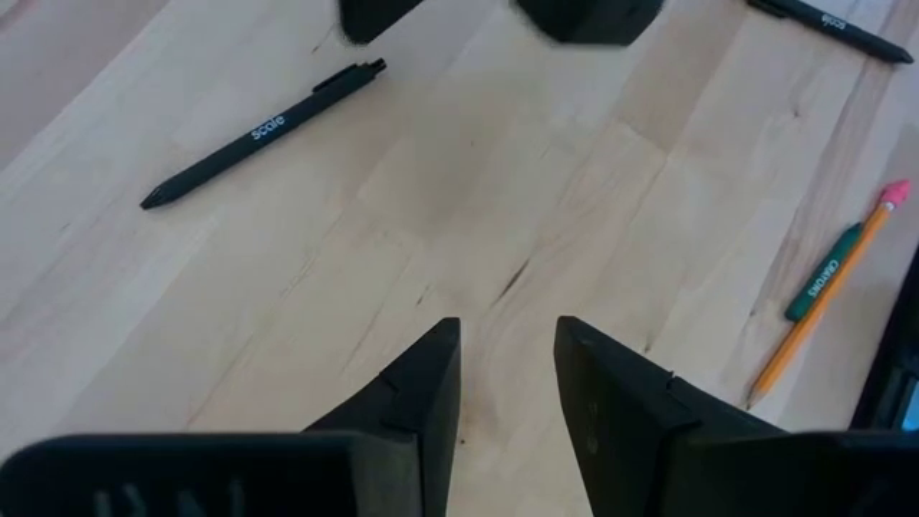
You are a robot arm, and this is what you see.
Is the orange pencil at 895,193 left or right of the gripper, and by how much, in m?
right by 0.290 m

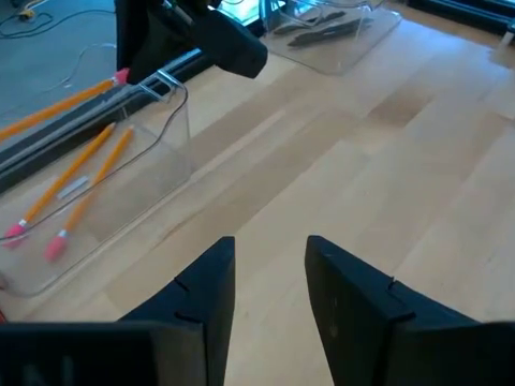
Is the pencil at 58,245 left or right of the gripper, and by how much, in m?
left by 0.197 m

